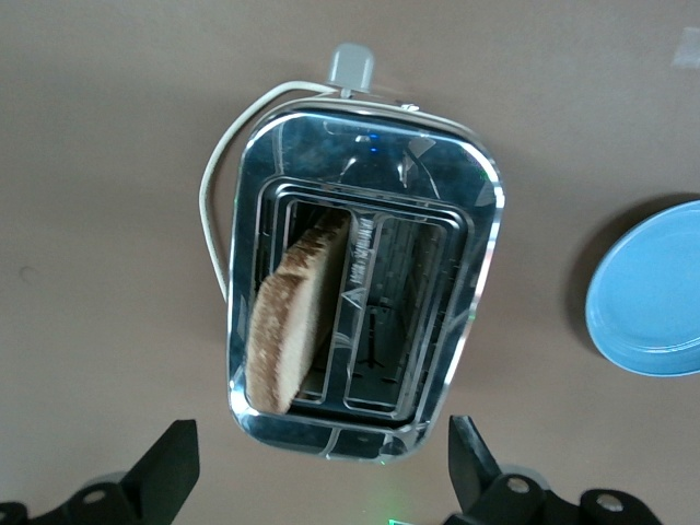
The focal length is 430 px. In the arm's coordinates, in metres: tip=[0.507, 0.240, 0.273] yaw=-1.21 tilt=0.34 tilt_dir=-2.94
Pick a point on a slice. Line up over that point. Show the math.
Slice: pixel (292, 317)
Spot straight below the gripper: (345, 299)
Gap right in the image ≈ -0.026 m
Gap up in the image ≈ 0.007 m, after correcting for the viewing angle (in raw pixels, the point is below the landing spot)
Image right, in the arm's axes = (cos(yaw), sin(yaw)) = (cos(-1.21), sin(-1.21)) = (0.353, -0.936)
Image up, in the arm's axes = (-sin(yaw), cos(yaw)) = (0.936, 0.353)
Move = gap right × image right + gap up × image up = -0.026 × (0.353, -0.936) + 0.007 × (0.936, 0.353) = (-0.003, 0.027) m
Target = tip + move = (0.507, 0.240) + (-0.003, 0.027) = (0.504, 0.267) m
Length of the move = √((-0.003)² + 0.027²) = 0.027 m
Lined up to begin with (within 0.02 m)? 0.027 ≥ 0.02, so no
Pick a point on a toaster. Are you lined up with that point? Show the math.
Toaster: pixel (413, 181)
Spot straight below the gripper: (345, 299)
Gap right in the image ≈ 0.038 m
Gap up in the image ≈ 0.072 m
Image right, in the arm's axes = (cos(yaw), sin(yaw)) = (cos(-1.21), sin(-1.21)) = (0.353, -0.936)
Image up, in the arm's axes = (-sin(yaw), cos(yaw)) = (0.936, 0.353)
Move = gap right × image right + gap up × image up = 0.038 × (0.353, -0.936) + 0.072 × (0.936, 0.353) = (0.081, -0.010) m
Target = tip + move = (0.507, 0.240) + (0.081, -0.010) = (0.588, 0.230) m
Length of the move = √(0.081² + (-0.010)²) = 0.082 m
Lined up (within 0.02 m)? 0.082 ≥ 0.02, so no
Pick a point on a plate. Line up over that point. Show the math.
Plate: pixel (642, 300)
Spot straight below the gripper: (345, 299)
Gap right in the image ≈ 0.297 m
Gap up in the image ≈ -0.094 m
Image right, in the arm's axes = (cos(yaw), sin(yaw)) = (cos(-1.21), sin(-1.21)) = (0.353, -0.936)
Image up, in the arm's axes = (-sin(yaw), cos(yaw)) = (0.936, 0.353)
Move = gap right × image right + gap up × image up = 0.297 × (0.353, -0.936) + (-0.094) × (0.936, 0.353) = (0.017, -0.311) m
Target = tip + move = (0.507, 0.240) + (0.017, -0.311) = (0.524, -0.071) m
Length of the move = √(0.017² + (-0.311)²) = 0.311 m
Lined up to begin with (within 0.02 m)? 0.311 ≥ 0.02, so no
